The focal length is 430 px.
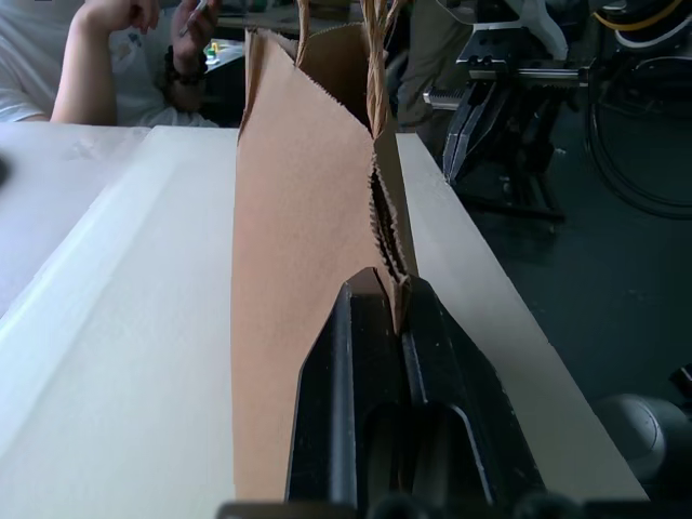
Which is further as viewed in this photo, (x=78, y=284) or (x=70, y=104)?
(x=70, y=104)

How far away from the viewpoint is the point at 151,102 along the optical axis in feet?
2.866

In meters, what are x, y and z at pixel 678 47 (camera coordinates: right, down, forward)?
(0.252, -0.163, 0.318)

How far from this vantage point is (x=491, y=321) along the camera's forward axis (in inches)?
11.95

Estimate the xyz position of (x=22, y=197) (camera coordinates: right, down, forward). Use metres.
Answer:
(-0.318, -0.064, 0.419)

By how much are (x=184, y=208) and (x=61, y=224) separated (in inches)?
4.22

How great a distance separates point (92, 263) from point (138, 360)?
4.98 inches

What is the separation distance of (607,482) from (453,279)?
0.552 ft

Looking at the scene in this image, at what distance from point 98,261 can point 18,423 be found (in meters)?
0.150

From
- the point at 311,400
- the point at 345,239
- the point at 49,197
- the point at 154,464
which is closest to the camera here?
the point at 311,400

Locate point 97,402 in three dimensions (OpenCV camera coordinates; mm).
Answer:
(-135, 77, 233)

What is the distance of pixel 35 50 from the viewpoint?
0.727 m

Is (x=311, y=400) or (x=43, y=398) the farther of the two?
(x=43, y=398)

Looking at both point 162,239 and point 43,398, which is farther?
point 162,239

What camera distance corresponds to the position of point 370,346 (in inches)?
2.58

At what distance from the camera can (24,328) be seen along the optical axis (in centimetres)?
27.7

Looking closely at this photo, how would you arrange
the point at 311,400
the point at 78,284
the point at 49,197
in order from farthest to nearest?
the point at 49,197 → the point at 78,284 → the point at 311,400

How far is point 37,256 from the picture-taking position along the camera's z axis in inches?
13.50

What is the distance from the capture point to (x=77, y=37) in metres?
0.649

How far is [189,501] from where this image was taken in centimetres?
19.4

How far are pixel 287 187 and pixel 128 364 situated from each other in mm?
181

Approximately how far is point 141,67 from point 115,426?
0.847m

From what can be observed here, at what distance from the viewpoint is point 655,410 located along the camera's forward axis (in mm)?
383
